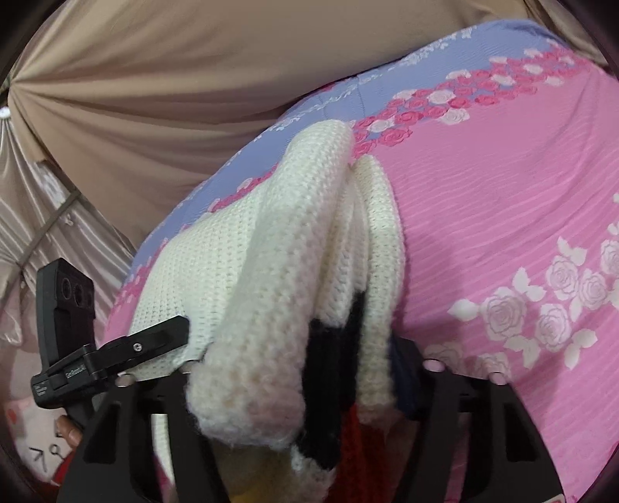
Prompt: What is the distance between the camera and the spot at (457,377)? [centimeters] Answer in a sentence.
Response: The camera sees the spot at (457,377) at a depth of 6.7 cm.

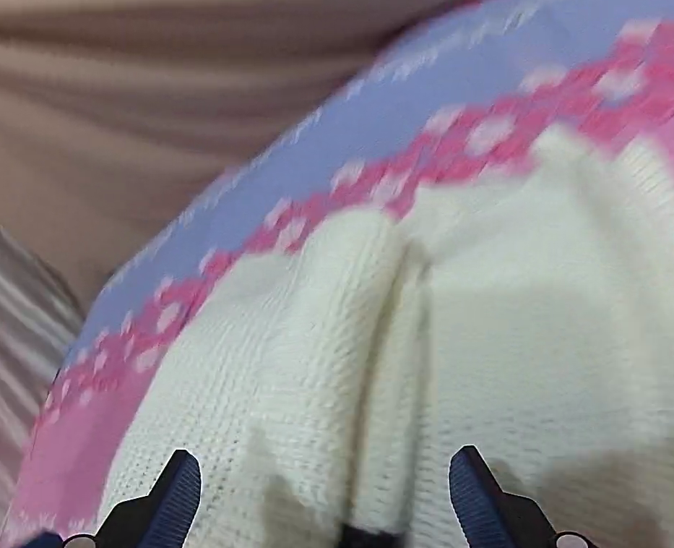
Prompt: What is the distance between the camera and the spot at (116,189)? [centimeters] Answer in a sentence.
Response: The camera sees the spot at (116,189) at a depth of 73.0 cm.

